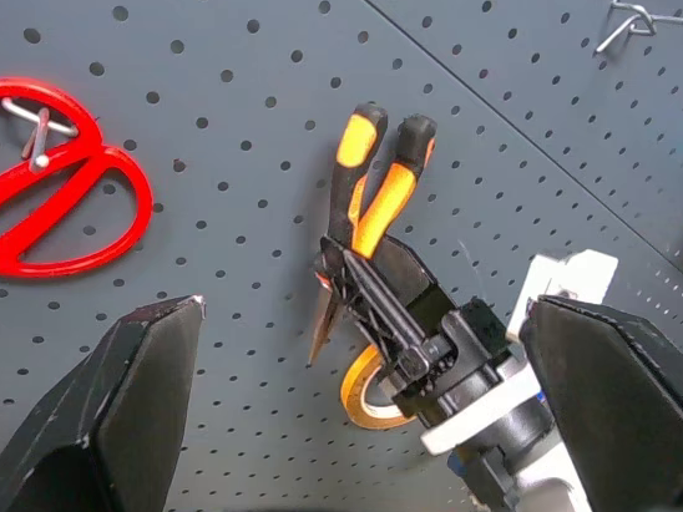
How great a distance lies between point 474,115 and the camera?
0.289 metres

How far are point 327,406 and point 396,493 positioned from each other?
0.181 meters

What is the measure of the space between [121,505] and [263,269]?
228mm

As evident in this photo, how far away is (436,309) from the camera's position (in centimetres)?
26.5

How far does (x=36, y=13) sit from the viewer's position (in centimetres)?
18.7

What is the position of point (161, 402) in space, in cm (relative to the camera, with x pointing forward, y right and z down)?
(7.9, -3.0, 2.4)

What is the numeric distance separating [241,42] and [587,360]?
0.646 ft

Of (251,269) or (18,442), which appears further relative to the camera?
(251,269)

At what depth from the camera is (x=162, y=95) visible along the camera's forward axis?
219 millimetres

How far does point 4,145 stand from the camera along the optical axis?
0.202m

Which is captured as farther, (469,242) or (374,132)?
(469,242)

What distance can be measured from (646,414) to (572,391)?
2.0 centimetres

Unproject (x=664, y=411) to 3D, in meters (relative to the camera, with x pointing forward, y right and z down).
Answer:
(0.067, 0.044, 0.021)

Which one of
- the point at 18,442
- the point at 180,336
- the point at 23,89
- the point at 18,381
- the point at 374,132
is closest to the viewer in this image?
the point at 18,442

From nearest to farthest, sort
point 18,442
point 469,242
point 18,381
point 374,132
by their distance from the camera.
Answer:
point 18,442, point 374,132, point 18,381, point 469,242

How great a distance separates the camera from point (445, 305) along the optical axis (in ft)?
0.873

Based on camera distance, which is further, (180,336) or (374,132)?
(374,132)

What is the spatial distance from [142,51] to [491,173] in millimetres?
215

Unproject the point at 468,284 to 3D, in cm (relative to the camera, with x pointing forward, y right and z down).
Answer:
(36.7, 9.4, 2.1)

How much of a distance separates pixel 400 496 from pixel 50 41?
48.7 centimetres

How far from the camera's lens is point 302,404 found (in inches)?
14.59

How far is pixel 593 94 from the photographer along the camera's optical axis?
0.316 meters

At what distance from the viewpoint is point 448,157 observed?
298 millimetres
